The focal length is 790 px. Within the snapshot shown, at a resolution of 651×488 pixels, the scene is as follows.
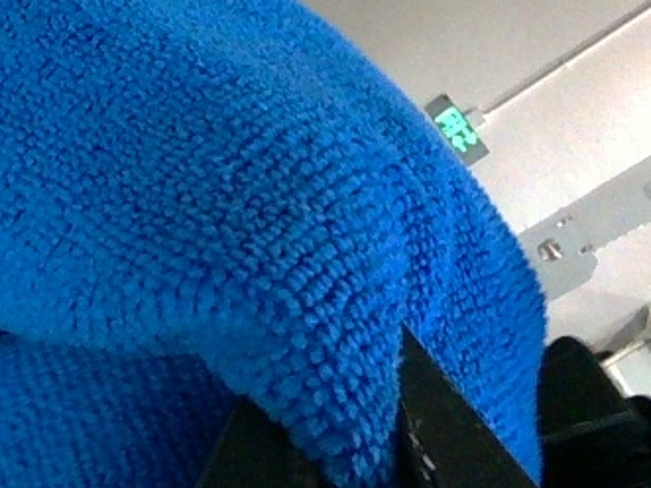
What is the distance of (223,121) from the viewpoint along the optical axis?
9.3cm

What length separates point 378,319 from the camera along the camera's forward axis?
81mm

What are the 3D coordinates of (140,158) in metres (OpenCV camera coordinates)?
(-0.022, -0.010, 0.092)

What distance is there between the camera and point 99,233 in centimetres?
8.8

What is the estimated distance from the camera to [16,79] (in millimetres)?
105

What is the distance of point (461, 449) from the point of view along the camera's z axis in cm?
7.5

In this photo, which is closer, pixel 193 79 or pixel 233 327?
pixel 233 327

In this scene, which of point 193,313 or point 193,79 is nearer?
point 193,313

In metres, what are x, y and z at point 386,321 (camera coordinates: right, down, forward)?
(0.006, 0.008, 0.082)

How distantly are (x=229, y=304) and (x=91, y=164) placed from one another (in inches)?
1.22

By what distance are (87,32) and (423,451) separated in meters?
0.075

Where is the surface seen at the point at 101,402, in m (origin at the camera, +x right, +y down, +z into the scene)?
(-0.029, 0.020, 0.102)

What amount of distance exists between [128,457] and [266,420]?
0.033m

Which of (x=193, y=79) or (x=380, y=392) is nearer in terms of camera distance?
(x=380, y=392)

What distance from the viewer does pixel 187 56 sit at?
0.107 m

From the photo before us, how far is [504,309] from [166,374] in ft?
0.184

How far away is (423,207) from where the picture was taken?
0.103 meters

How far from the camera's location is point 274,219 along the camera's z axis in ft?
0.267

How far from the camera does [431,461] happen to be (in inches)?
2.89

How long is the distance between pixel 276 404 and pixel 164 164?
0.032 m
